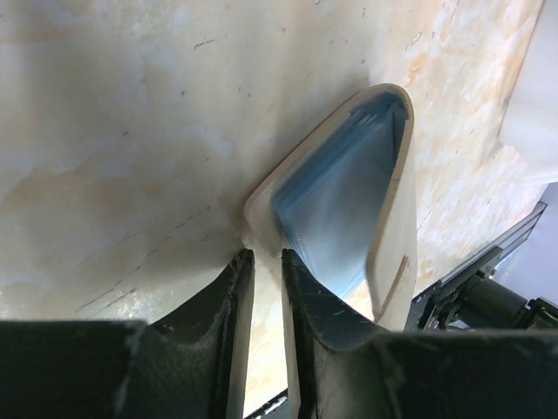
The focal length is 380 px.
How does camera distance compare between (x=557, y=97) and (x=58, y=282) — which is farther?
(x=557, y=97)

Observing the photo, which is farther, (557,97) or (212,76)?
(557,97)

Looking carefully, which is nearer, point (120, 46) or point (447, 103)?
point (120, 46)

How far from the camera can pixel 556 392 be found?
0.030 meters

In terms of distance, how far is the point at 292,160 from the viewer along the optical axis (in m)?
0.138

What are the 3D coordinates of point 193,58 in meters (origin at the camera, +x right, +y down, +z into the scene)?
(-0.022, -0.039, 0.096)

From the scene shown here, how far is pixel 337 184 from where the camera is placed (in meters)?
0.150

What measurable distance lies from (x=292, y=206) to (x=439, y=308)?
355 mm

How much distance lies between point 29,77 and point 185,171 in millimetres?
47

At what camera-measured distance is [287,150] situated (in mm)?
138

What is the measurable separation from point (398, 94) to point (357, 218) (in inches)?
2.11

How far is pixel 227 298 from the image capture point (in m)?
0.093

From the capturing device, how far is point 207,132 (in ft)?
0.362

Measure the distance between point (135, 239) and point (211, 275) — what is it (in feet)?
0.131

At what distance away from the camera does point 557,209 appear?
671mm

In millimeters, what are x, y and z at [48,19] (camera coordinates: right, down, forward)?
(-45, -37, 71)

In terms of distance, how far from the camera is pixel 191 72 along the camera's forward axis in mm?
97
